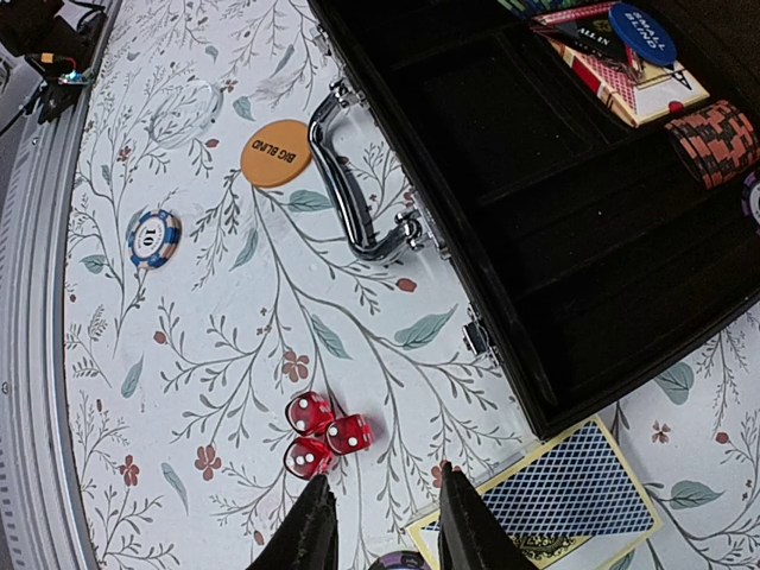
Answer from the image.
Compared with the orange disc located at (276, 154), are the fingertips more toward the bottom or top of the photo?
Bottom
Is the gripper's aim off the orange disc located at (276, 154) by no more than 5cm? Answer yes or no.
No
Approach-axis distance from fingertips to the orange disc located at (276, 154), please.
17.7cm
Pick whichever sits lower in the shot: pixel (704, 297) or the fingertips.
The fingertips
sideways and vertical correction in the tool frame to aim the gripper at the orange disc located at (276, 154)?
Left: 6.4cm and up: 5.9cm
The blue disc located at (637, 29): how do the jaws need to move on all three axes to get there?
Right: 14.4cm, up: 14.6cm and forward: 15.0cm
